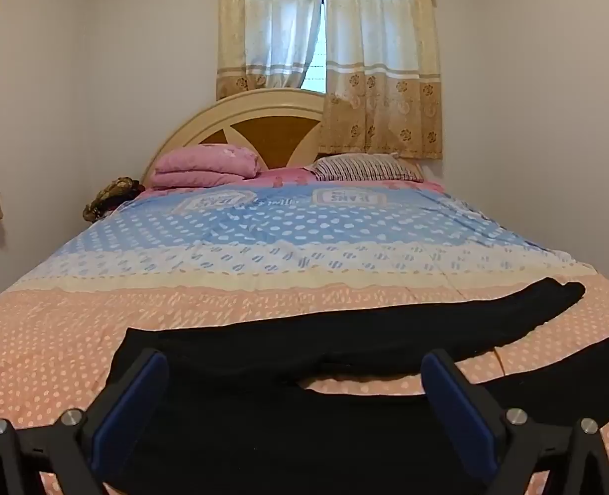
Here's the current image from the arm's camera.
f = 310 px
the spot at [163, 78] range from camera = 1.7 metres
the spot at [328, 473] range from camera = 0.2 metres
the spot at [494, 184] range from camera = 1.9 metres
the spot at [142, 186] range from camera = 1.9 metres
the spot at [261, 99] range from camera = 1.8 metres
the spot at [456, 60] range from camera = 1.7 metres
